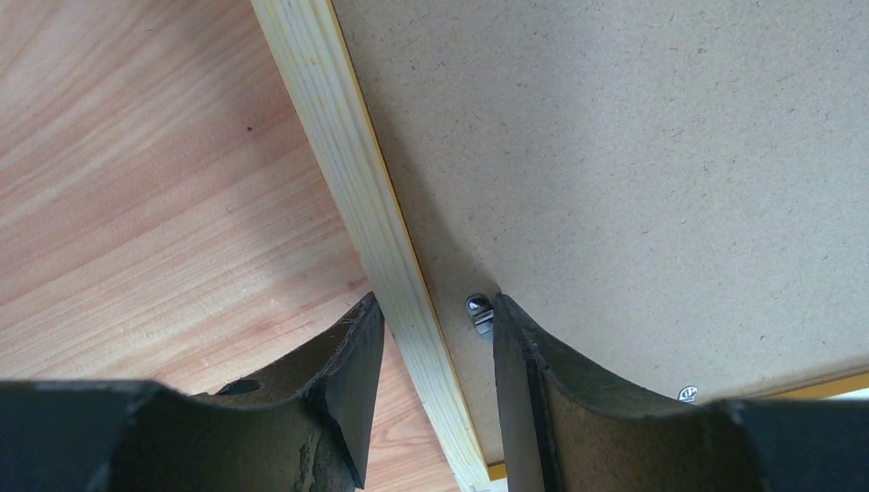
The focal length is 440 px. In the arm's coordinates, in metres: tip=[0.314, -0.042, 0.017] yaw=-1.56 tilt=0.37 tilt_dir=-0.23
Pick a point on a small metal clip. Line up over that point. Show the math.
Small metal clip: pixel (478, 304)
Spot straight below the gripper: (436, 290)
Error right in the picture ~ 0.015 m
Error up in the picture ~ -0.006 m
Picture right, in the arm's axes = (cos(yaw), sin(yaw)) = (cos(-1.56), sin(-1.56)) = (0.011, -1.000)
Picture up, in the arm's axes = (-sin(yaw), cos(yaw)) = (1.000, 0.011)
Move = error right * picture right + error up * picture up = 0.015 * (0.011, -1.000) + (-0.006) * (1.000, 0.011) = (-0.006, -0.015) m
Target = tip + move = (0.314, -0.042) + (-0.006, -0.015) = (0.308, -0.057) m
Length of the move = sqrt((-0.006)**2 + (-0.015)**2) = 0.016 m
Lined up to begin with (within 0.02 m)? 0.016 < 0.02, so yes
